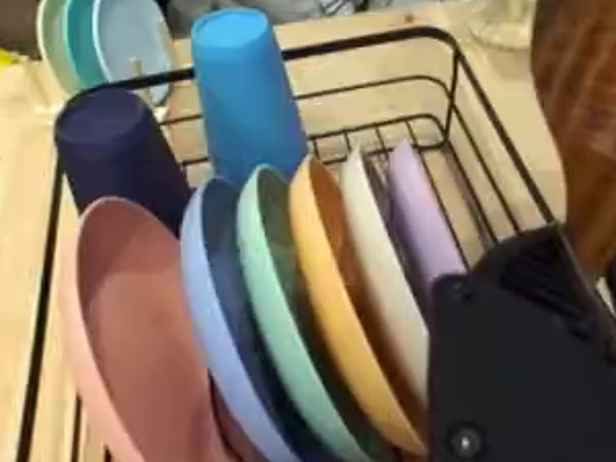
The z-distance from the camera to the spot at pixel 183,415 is 443 millimetres.
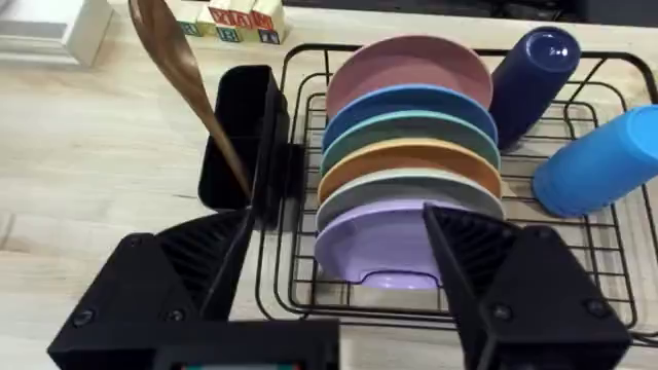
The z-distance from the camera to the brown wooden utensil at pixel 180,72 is 323 millimetres.
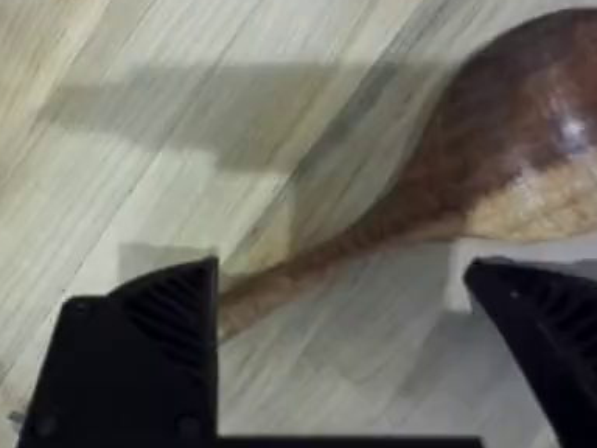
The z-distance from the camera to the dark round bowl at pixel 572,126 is 192 millimetres.
